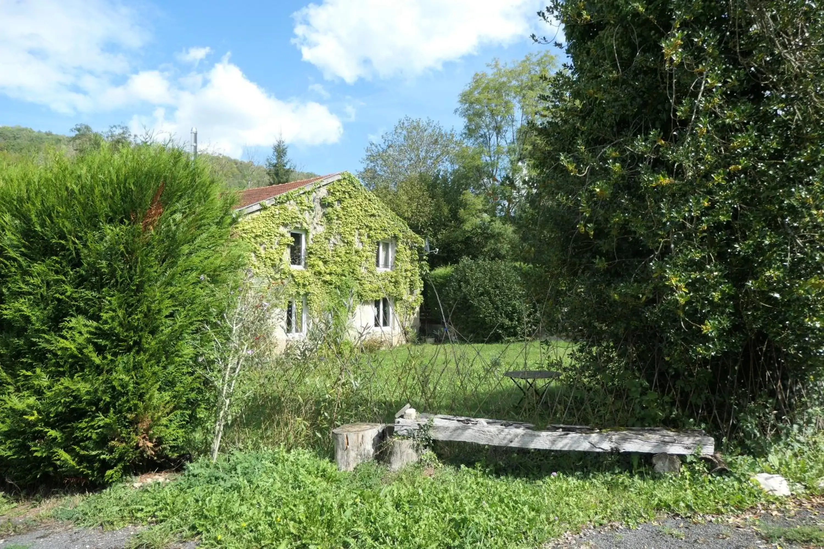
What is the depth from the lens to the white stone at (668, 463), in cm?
500.0
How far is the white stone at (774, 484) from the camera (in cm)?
464.1
